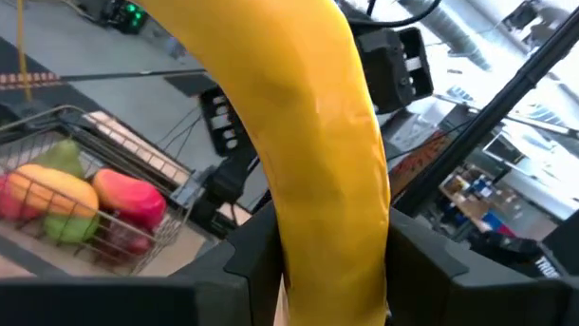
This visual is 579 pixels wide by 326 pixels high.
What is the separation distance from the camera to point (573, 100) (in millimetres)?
3500

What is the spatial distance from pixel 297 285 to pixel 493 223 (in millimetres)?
4828

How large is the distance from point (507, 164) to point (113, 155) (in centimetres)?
529.7

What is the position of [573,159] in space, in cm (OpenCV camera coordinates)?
(377.5, -5.1, 393.8)

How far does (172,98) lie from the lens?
342.6 centimetres

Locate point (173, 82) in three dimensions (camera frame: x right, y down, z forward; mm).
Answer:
(-1436, -997, 3833)

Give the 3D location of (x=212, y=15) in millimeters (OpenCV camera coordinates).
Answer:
(-17, -31, 66)

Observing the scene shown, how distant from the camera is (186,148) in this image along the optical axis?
2.798 meters

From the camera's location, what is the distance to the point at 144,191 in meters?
0.529

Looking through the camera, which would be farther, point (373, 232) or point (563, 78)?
point (563, 78)

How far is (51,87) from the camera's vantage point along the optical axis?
2258 millimetres

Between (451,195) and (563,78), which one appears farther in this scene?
(451,195)

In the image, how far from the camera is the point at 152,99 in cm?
313.2

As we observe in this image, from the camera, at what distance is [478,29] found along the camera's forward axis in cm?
368.5

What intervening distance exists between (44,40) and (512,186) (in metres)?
5.861

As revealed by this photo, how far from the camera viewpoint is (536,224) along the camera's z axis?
150.99 inches

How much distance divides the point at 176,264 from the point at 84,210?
0.213 metres

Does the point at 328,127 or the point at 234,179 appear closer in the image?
the point at 328,127

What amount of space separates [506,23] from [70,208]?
13.508ft

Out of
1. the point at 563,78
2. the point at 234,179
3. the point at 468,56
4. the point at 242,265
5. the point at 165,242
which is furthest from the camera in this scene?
the point at 468,56

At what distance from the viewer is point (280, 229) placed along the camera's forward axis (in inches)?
3.39

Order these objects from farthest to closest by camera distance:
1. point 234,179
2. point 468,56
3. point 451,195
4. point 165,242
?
point 451,195, point 468,56, point 234,179, point 165,242

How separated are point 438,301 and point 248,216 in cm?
85.8
